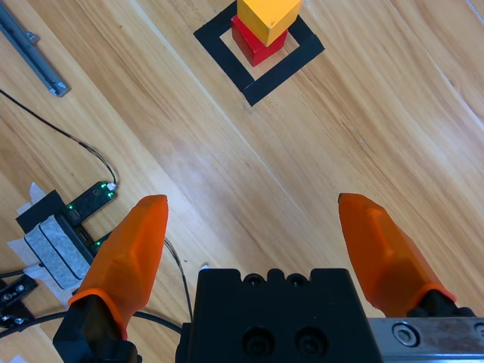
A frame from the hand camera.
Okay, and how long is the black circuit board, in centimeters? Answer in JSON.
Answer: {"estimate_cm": 5.6}
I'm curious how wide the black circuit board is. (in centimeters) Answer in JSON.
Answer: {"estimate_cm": 2.3}
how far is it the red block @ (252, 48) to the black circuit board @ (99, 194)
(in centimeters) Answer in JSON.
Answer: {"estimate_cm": 21.9}
